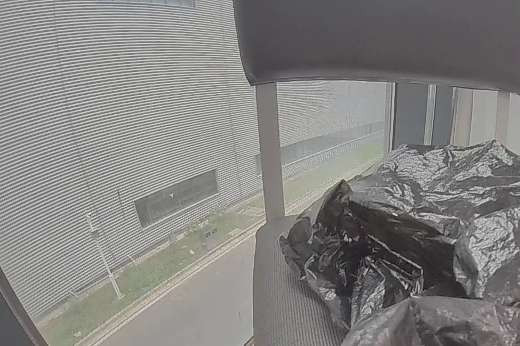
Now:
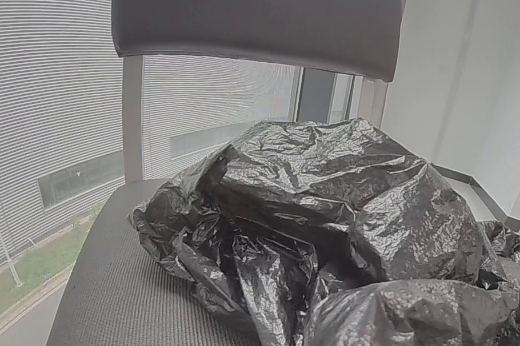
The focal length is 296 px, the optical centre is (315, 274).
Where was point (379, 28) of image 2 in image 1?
[510, 40]
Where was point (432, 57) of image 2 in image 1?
hidden
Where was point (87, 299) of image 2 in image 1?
out of view
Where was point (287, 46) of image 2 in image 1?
[426, 66]
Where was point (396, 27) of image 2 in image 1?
out of view
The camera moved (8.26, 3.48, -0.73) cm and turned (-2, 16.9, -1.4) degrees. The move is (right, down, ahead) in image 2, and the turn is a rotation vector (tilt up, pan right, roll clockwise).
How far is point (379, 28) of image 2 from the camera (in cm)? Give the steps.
Match in image 1: (510, 40)
Lens distortion: too large to triangulate
Depth by eye: about 34.5 cm
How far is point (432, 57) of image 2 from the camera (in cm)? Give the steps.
Match in image 1: hidden, so can't triangulate
Depth by eye: about 235.0 cm
